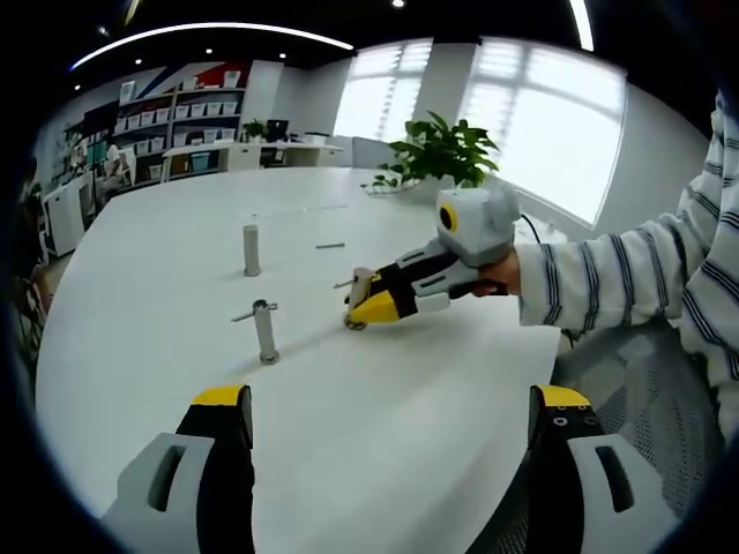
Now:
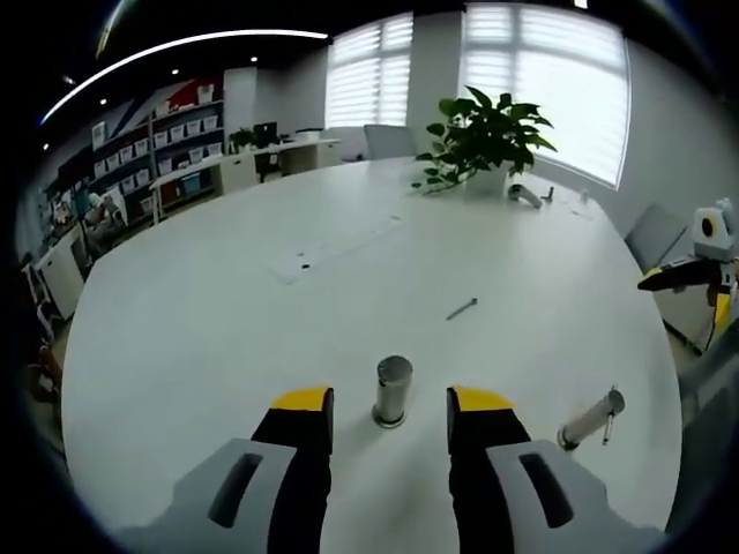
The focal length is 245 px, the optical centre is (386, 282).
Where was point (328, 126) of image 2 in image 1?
[335, 134]
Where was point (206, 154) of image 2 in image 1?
[219, 136]
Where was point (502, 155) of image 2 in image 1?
[444, 170]
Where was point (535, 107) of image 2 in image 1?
[484, 132]
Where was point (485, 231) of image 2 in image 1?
[397, 220]
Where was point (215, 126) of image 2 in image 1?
[233, 112]
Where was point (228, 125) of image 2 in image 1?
[244, 114]
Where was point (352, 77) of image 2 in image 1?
[367, 92]
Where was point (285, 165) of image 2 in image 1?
[289, 163]
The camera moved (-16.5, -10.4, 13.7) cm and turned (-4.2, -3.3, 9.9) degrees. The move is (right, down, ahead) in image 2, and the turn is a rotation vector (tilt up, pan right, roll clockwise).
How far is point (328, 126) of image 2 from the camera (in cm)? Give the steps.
In image 1: (335, 134)
Lens distortion: too large to triangulate
Depth by eye ≈ 339.2 cm
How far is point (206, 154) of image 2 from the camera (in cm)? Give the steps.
In image 1: (219, 136)
Lens distortion: too large to triangulate
Depth by eye ≈ 306.2 cm
